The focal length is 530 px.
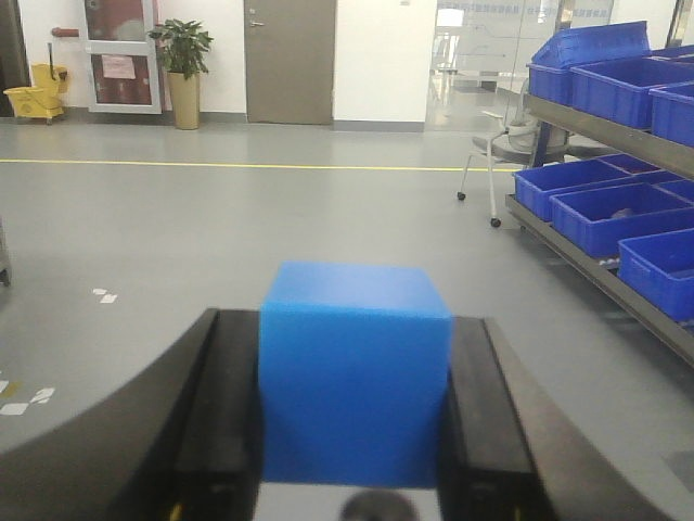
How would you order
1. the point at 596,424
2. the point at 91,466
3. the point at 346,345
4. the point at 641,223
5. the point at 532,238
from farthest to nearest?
1. the point at 532,238
2. the point at 641,223
3. the point at 596,424
4. the point at 346,345
5. the point at 91,466

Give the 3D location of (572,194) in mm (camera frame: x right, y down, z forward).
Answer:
(1004, -174, 2303)

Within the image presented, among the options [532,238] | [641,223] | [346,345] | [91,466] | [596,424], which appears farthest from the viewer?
[532,238]

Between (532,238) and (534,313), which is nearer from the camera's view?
(534,313)

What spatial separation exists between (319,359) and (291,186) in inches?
132.07

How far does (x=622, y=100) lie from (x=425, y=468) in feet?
6.87

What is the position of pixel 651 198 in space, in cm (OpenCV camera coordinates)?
(130.1, -15.5, 224.2)

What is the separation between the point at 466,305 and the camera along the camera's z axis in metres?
2.12

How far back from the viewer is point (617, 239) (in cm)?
204.8

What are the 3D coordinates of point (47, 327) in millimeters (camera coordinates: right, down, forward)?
(-991, 314, 1849)

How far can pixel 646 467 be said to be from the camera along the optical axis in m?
1.39

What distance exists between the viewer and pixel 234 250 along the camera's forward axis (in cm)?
249.8

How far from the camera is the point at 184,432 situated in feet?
0.27

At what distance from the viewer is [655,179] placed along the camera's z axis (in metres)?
2.33

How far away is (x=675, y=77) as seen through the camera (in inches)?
81.05

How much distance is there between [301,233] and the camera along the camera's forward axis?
2.71 m

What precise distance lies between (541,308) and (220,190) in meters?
2.00

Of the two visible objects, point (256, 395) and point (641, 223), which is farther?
point (641, 223)

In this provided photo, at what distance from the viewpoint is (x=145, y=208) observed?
9.624 feet

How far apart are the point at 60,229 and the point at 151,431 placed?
9.437ft

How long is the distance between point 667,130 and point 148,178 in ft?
9.31

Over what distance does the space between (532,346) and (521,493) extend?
1.95 metres

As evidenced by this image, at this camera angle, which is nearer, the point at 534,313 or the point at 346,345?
the point at 346,345
